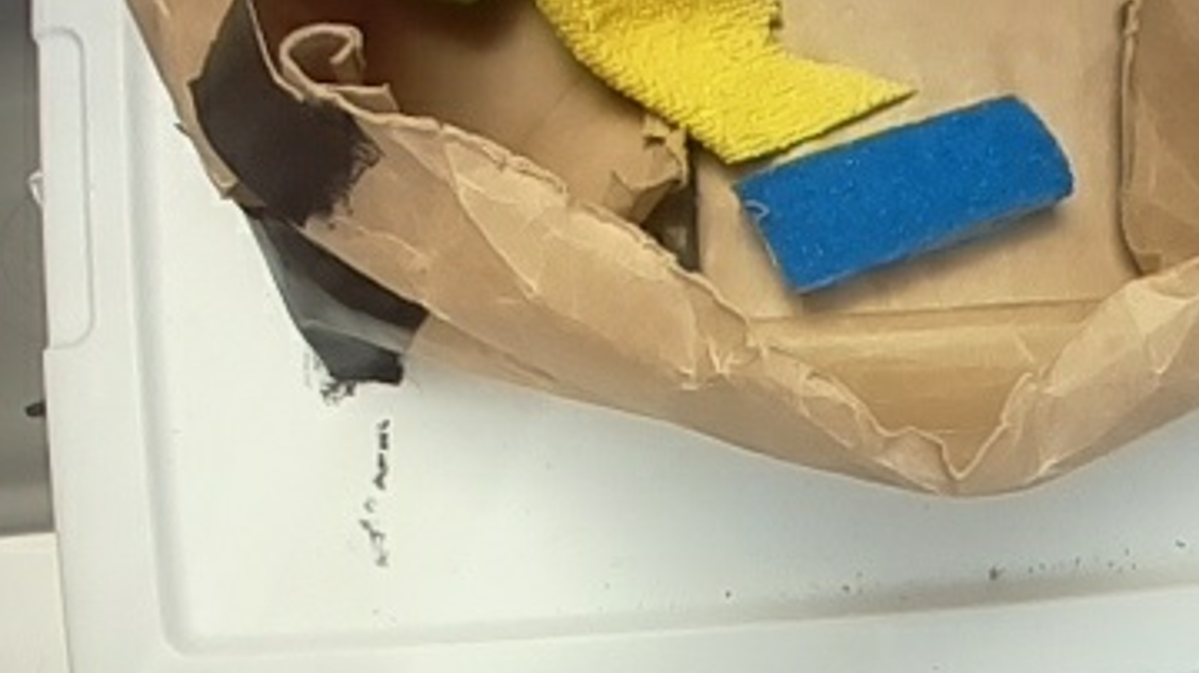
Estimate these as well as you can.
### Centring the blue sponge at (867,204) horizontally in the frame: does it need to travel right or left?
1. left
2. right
1

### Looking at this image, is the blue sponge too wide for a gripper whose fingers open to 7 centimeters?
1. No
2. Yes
1

